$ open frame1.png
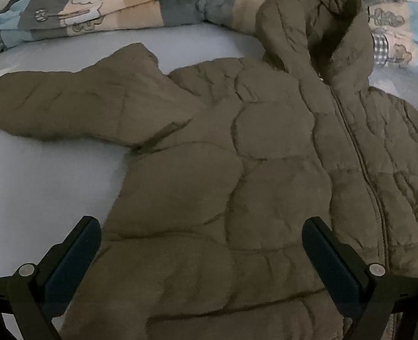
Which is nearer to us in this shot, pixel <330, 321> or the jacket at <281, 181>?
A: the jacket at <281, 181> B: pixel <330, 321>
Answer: B: pixel <330, 321>
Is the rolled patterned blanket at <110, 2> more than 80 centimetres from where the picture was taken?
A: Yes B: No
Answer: B: No
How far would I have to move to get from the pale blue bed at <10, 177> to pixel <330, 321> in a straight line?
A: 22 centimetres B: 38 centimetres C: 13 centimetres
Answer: B: 38 centimetres
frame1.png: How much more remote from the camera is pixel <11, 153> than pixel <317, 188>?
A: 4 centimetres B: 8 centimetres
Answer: A: 4 centimetres
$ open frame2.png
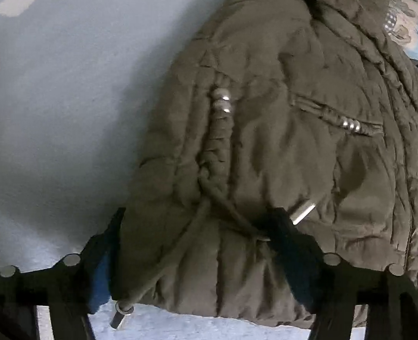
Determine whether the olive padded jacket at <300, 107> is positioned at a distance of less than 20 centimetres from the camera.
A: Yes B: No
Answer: A: Yes
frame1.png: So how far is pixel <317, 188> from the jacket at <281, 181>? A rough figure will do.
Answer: 4 centimetres
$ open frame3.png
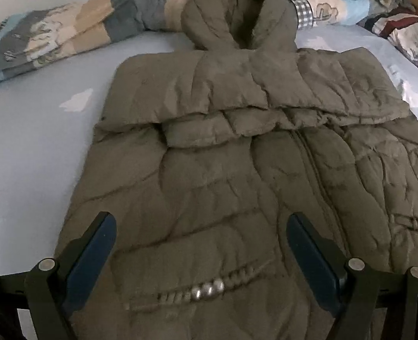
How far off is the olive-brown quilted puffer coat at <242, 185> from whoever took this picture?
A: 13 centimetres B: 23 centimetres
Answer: B: 23 centimetres
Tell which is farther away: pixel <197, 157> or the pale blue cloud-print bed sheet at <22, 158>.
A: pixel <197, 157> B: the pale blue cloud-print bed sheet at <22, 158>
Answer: B: the pale blue cloud-print bed sheet at <22, 158>
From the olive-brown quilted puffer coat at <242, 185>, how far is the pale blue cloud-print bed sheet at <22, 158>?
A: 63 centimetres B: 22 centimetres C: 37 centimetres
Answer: C: 37 centimetres
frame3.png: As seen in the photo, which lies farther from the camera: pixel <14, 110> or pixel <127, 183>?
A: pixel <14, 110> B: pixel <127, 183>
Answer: A: pixel <14, 110>
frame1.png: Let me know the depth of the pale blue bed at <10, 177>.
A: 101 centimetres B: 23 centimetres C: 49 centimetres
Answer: B: 23 centimetres
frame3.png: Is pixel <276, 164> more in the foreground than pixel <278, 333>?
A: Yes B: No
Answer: B: No
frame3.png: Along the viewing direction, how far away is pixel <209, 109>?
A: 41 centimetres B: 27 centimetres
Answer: B: 27 centimetres
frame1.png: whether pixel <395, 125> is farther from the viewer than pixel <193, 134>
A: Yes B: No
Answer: A: Yes
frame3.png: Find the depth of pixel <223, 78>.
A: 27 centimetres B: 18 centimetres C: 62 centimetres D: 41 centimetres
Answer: A: 27 centimetres
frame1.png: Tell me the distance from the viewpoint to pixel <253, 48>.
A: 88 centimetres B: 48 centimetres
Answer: B: 48 centimetres
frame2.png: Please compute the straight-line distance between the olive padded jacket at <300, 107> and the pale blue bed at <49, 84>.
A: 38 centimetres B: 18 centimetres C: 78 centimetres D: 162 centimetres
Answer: B: 18 centimetres
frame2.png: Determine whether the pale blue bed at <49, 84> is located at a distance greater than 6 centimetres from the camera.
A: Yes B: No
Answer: A: Yes
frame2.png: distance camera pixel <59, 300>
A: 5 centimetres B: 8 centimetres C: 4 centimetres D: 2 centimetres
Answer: A: 5 centimetres
